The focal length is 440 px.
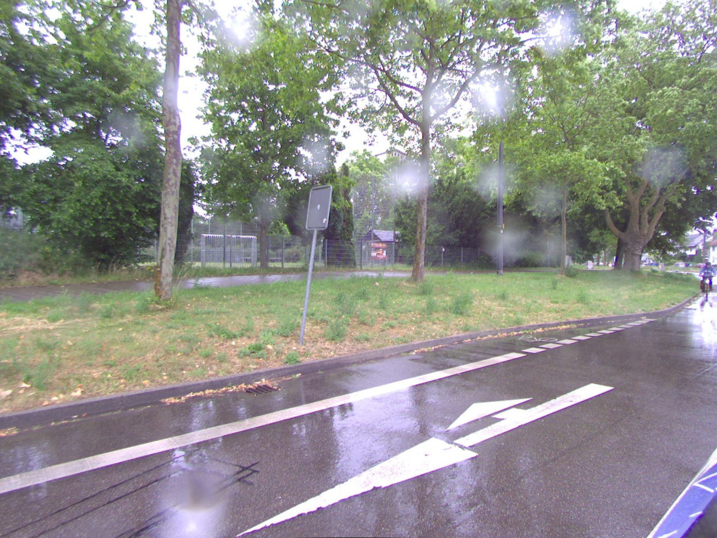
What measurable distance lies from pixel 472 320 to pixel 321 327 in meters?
3.81

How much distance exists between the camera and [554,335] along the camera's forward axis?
9.42m

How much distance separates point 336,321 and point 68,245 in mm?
10658

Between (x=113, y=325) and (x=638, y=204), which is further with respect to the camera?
(x=638, y=204)

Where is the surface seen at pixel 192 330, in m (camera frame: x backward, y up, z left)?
(-6.91, -0.92, 2.59)

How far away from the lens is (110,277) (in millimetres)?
13788

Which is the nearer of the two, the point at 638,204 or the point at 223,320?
the point at 223,320

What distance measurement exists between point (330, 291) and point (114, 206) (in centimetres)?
763

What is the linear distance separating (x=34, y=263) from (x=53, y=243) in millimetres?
1068

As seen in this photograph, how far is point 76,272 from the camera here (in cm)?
1353

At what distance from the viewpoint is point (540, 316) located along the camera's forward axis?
1138 centimetres

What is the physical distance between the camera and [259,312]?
858cm

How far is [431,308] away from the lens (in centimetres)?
1029

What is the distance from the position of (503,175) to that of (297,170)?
32.7 feet

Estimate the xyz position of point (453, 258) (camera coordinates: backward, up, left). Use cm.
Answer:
(-3017, 71, -640)

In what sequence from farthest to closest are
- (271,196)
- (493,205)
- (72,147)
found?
(493,205)
(271,196)
(72,147)

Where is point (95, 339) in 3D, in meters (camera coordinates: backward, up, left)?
(-6.03, -0.93, 3.59)

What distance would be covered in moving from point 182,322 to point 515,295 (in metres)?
10.3

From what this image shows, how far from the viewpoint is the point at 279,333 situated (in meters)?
7.11

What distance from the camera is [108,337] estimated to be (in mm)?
6222

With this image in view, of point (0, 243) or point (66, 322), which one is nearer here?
point (66, 322)

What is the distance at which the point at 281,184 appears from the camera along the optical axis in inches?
726

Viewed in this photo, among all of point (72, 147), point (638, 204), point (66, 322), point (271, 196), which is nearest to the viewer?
point (66, 322)
